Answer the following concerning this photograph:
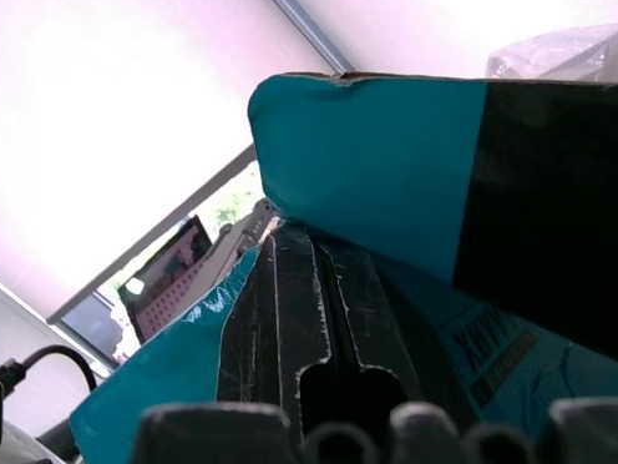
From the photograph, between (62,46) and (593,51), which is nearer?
(593,51)

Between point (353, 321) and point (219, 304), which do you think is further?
point (219, 304)

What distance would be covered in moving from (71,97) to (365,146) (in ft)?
3.422

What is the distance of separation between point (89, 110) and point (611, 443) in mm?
1079

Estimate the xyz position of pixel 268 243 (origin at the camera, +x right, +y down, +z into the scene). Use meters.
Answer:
(-0.007, 0.002, 0.081)

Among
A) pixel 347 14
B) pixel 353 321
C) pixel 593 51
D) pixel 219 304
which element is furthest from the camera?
pixel 347 14

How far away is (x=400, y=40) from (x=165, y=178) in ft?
1.846

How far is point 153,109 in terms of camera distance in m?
0.980

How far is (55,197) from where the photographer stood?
107.5 centimetres

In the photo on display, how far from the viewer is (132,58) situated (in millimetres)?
927

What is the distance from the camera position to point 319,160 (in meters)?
0.083

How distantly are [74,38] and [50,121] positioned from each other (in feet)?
0.610

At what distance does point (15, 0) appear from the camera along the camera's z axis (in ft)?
2.808

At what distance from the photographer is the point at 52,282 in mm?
1199

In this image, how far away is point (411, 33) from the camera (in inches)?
31.72

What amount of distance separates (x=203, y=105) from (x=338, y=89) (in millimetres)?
952

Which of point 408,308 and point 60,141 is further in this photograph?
point 60,141

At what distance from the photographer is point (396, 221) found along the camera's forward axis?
0.077 metres

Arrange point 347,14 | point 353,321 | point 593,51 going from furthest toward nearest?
point 347,14
point 593,51
point 353,321

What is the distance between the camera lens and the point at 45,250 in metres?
1.149

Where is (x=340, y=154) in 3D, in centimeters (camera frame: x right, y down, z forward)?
(0.5, -1.3, 7.9)

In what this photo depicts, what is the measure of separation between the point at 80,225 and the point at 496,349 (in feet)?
3.845

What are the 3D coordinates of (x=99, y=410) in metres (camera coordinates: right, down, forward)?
(-0.045, 0.038, 0.103)
